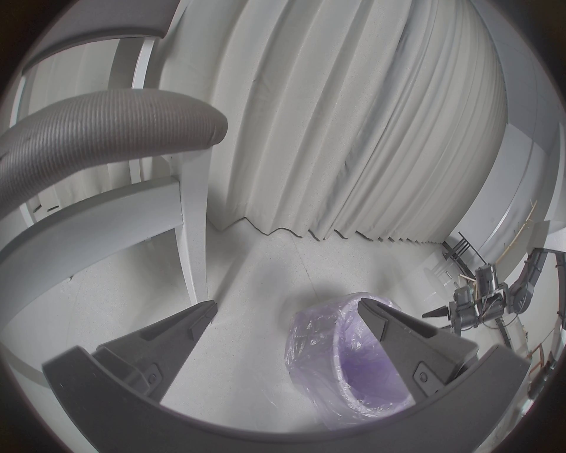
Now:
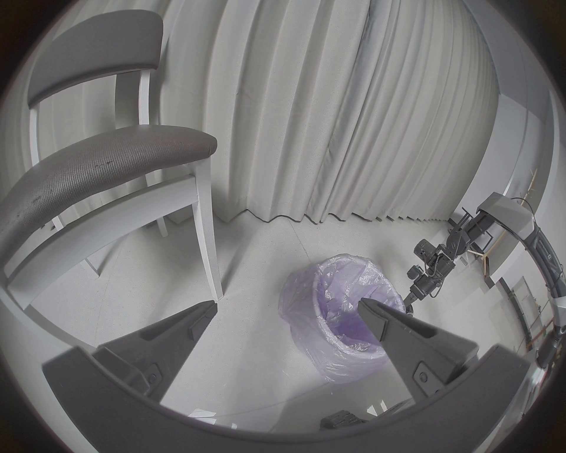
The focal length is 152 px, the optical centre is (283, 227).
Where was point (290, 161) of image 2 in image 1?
[302, 170]
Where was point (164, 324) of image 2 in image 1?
on the gripper
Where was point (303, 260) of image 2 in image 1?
[305, 283]
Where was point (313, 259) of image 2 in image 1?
[314, 280]
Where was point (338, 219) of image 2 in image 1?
[341, 236]
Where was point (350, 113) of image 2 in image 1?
[374, 125]
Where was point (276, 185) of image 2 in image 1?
[282, 195]
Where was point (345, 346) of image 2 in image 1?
[365, 407]
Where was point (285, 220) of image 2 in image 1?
[286, 234]
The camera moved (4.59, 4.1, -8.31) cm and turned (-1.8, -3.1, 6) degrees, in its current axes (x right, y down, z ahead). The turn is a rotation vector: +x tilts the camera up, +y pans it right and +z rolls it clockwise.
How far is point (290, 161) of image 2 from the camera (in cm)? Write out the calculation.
Match in image 1: (302, 170)
Lens distortion: small
Without the rotation = (302, 170) rotated by (1.8, 3.1, -6) degrees = (304, 162)
Disparity in x = 304 - 290 = 14 px
Pixels from centre = 304 - 283 = 21 px
Depth = (focal length × move right - pixels from centre × move ahead) / disparity = (152 × 4.59 - 21 × (-8.31)) / 14 = (697.68 - (-174.51)) / 14 = 872.19 / 14 = 62.3 cm
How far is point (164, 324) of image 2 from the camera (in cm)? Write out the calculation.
Match in image 1: it moves with the camera, so can't triangulate
Estimated depth ≈ 5.3 cm
